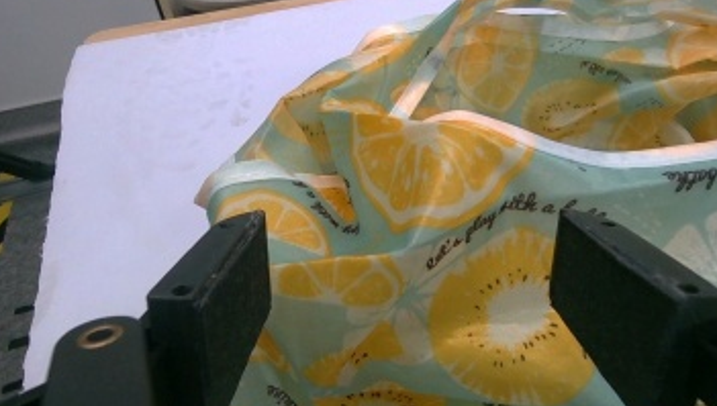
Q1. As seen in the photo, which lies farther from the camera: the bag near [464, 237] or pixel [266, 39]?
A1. Pixel [266, 39].

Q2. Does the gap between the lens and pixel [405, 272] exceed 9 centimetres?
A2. Yes.

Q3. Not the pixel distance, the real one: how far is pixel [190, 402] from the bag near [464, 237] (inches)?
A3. 2.9 inches.

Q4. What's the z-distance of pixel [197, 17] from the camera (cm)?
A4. 46.8 centimetres.

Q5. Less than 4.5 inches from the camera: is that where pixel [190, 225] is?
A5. No.

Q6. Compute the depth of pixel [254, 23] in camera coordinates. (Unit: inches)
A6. 17.3 inches.

